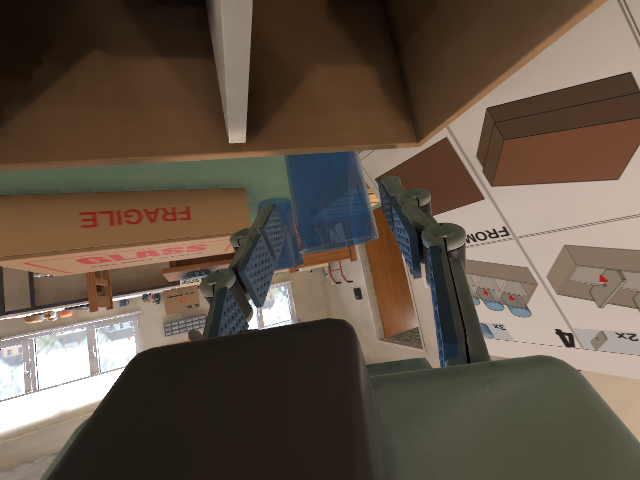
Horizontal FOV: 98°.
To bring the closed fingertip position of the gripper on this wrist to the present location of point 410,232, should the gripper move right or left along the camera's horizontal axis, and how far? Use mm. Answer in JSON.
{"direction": "right", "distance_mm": 32}

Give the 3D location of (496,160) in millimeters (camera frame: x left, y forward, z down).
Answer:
(-135, 212, -61)

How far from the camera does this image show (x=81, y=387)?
357.8 cm

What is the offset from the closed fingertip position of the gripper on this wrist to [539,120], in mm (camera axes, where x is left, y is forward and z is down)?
(-138, 9, -66)

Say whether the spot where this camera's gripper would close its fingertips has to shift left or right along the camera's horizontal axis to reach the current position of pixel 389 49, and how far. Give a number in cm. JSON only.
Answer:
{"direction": "right", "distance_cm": 2.3}

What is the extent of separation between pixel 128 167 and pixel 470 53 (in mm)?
266

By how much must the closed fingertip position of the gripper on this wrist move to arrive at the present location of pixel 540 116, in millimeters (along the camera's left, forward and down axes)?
(-137, 8, -68)

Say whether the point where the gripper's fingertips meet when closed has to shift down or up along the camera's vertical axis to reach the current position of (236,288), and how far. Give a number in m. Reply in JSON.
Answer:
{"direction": "down", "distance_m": 0.033}

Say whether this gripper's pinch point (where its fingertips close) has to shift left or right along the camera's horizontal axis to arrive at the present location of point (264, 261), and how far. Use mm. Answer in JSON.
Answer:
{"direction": "left", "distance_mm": 36}

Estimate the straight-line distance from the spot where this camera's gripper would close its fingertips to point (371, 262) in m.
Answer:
4.162

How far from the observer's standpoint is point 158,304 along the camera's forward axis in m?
4.129

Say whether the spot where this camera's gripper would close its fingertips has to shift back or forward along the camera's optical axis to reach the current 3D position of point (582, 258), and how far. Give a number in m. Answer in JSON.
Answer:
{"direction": "forward", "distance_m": 0.041}

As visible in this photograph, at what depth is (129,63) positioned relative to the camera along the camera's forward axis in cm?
8.7

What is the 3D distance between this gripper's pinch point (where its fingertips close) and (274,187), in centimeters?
21.7

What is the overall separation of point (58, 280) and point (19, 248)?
474.0cm

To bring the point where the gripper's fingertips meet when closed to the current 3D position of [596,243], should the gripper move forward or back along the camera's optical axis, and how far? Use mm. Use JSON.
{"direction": "forward", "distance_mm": 29}

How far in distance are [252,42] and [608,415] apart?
0.129m

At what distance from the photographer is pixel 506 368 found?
4.4cm

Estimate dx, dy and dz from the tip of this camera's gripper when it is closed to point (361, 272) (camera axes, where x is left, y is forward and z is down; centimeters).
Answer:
(-63.3, 409.4, 51.2)

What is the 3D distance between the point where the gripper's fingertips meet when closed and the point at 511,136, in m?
0.146
